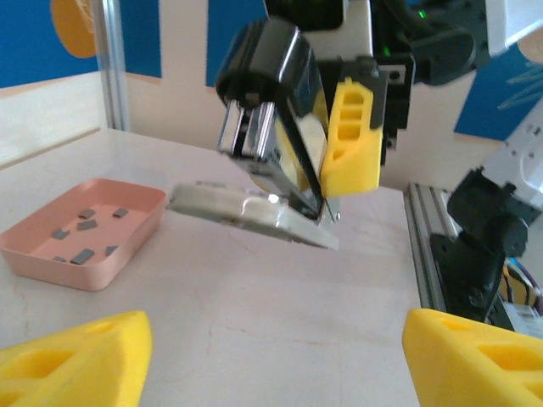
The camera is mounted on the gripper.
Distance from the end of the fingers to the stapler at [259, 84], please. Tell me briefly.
The stapler at [259, 84] lies roughly 70 millimeters from the fingertips.
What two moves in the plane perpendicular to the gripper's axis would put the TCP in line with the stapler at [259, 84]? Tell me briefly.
Move 6 millimeters to the left and 61 millimeters up.
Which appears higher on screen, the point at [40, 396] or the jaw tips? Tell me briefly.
In the image, the jaw tips appear higher than the point at [40, 396].
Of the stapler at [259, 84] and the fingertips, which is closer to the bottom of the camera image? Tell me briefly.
The fingertips are nearer the bottom of the camera image than the stapler at [259, 84].
